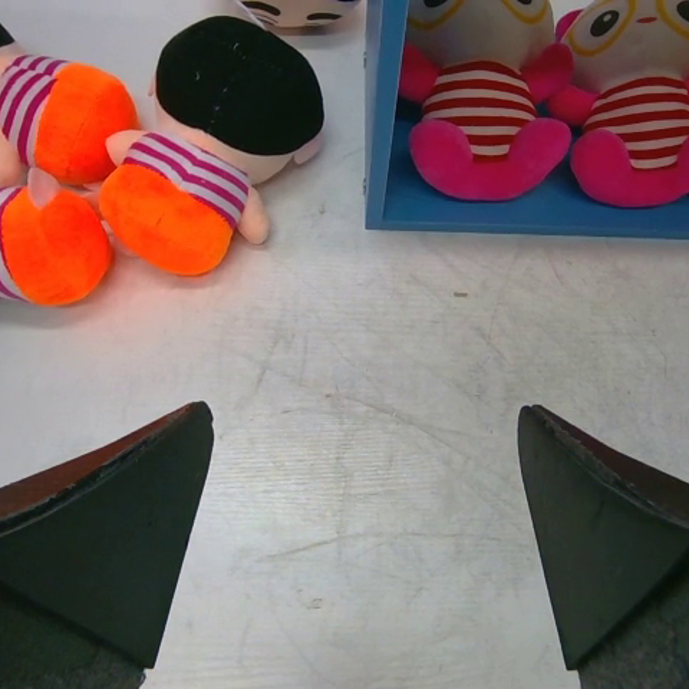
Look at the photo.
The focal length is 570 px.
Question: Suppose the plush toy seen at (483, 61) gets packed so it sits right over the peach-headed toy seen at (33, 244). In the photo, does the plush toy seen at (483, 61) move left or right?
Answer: left

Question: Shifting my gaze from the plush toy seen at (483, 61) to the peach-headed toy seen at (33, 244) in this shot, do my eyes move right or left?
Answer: left

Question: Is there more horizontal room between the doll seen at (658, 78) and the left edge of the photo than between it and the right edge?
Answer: yes

